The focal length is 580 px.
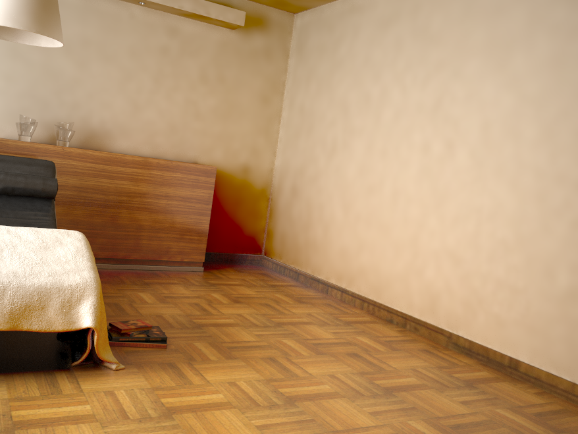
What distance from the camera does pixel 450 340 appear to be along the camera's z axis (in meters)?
3.60

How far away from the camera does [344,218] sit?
4624mm

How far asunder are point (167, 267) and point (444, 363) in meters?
2.44

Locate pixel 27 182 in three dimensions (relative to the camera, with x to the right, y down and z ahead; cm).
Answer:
(-157, -21, 348)

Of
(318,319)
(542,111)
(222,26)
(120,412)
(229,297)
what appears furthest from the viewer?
(222,26)

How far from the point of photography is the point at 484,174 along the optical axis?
3444 mm

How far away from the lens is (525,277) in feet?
10.4

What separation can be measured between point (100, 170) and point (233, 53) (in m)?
1.72

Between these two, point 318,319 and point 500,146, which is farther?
point 318,319

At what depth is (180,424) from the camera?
2.12 metres

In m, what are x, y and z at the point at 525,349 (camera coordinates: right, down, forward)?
(1.26, 0.70, 3.15)

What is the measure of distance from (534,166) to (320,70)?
242 cm

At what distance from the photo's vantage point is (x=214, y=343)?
3081mm

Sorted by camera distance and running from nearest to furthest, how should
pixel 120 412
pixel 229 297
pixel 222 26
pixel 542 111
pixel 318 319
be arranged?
pixel 120 412
pixel 542 111
pixel 318 319
pixel 229 297
pixel 222 26

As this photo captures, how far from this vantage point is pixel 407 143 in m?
4.05

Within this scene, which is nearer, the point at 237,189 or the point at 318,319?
the point at 318,319

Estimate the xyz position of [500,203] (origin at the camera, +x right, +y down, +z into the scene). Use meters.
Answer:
(1.21, -0.08, 3.34)

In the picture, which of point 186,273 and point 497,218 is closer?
point 497,218

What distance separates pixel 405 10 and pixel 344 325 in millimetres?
2283

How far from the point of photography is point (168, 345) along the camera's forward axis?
295cm

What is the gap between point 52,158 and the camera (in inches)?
167

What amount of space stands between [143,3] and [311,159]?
193 cm

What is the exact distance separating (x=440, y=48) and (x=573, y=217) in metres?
1.49
